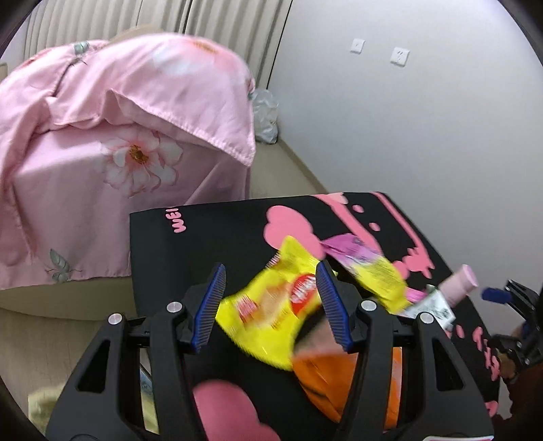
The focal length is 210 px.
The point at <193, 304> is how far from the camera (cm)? roughly 7.9 cm
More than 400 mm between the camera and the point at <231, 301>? no
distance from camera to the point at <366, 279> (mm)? roughly 179 mm
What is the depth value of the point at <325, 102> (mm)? roughly 1127 mm
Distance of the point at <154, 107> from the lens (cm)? roughly 16.2 cm
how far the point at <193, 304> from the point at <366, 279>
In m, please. roughly 0.162 m
